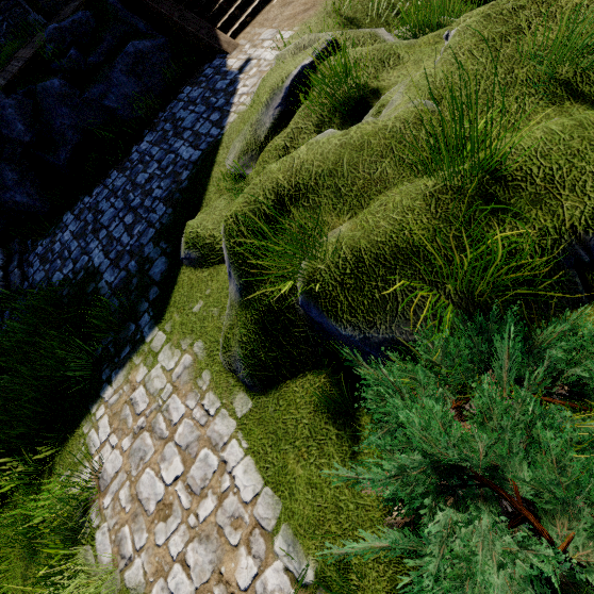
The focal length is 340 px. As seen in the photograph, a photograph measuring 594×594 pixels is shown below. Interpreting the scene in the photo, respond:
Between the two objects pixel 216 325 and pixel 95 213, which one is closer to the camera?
pixel 216 325

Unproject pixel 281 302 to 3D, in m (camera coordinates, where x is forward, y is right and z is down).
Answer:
(3.33, -0.15, 0.05)

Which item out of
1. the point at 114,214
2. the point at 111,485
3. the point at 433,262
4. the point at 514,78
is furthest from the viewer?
the point at 114,214

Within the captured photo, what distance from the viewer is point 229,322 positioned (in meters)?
3.88

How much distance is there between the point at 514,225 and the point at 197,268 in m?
4.08

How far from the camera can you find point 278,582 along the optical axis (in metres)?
2.66

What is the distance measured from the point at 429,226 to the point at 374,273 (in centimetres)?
56

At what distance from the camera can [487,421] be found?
189 cm

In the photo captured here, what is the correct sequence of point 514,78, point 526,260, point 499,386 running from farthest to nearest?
1. point 514,78
2. point 526,260
3. point 499,386

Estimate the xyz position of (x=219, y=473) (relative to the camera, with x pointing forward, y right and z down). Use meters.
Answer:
(3.36, -0.75, 1.70)

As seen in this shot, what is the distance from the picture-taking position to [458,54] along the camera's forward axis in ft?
11.2

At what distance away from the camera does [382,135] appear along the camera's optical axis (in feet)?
10.6

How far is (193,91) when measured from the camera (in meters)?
8.14

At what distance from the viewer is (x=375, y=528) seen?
8.17 feet

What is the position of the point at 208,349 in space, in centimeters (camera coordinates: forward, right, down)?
(421, -109, 64)

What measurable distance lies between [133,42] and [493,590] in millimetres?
11220

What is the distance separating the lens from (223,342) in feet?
12.9

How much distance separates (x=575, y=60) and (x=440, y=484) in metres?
3.83

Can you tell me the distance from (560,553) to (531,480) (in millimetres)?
308

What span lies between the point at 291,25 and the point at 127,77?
4198 mm

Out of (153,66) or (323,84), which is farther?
(153,66)

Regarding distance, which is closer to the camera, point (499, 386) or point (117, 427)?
point (499, 386)

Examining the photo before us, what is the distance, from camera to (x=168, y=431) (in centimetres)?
394
